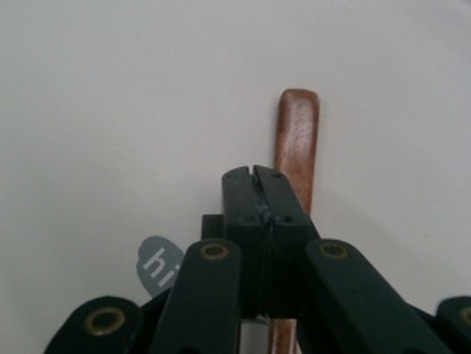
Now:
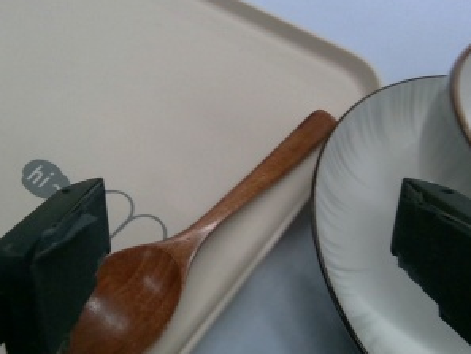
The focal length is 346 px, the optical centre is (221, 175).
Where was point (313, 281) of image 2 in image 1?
out of view
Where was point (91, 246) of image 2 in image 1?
on the gripper
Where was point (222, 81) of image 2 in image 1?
[449, 140]
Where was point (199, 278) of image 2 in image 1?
out of view
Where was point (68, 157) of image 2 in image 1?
hidden
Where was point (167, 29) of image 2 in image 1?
[359, 20]
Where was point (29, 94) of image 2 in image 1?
[151, 115]
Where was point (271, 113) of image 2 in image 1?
out of view
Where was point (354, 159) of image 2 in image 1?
out of view
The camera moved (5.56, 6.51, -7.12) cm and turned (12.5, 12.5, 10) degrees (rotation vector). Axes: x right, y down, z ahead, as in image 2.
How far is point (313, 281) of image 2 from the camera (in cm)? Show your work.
Match in image 1: out of view, so can't triangulate
Depth by eye ≈ 15.6 cm
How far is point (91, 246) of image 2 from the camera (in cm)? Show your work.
Match in image 1: it moves with the camera, so can't triangulate
Depth by eye ≈ 8.1 cm
